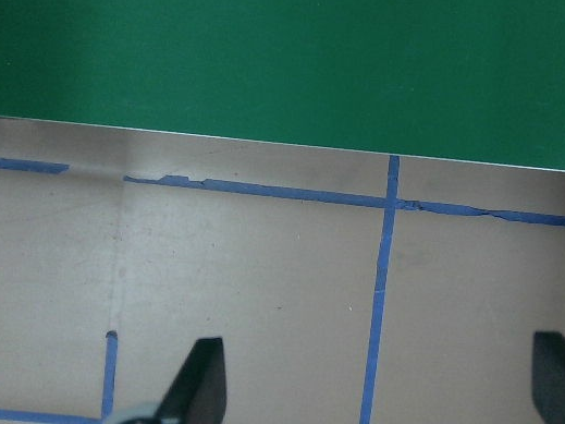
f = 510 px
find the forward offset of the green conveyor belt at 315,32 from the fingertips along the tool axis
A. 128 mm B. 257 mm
B.

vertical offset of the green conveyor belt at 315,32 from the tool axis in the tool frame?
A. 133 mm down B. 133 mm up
B.

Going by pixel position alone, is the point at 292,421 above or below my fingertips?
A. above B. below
B.

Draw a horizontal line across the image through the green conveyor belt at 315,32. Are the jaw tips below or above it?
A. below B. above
A.

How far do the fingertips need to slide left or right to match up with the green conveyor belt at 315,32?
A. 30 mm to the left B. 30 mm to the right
A.

